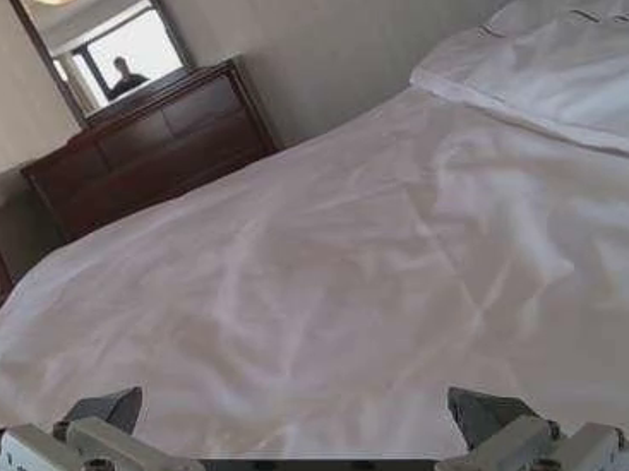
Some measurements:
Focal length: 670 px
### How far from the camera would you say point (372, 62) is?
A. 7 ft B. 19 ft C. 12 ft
C

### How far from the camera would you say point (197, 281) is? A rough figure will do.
3 ft

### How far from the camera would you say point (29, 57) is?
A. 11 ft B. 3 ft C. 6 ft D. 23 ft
A

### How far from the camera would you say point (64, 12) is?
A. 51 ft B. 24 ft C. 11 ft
C

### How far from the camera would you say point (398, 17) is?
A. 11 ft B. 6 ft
A

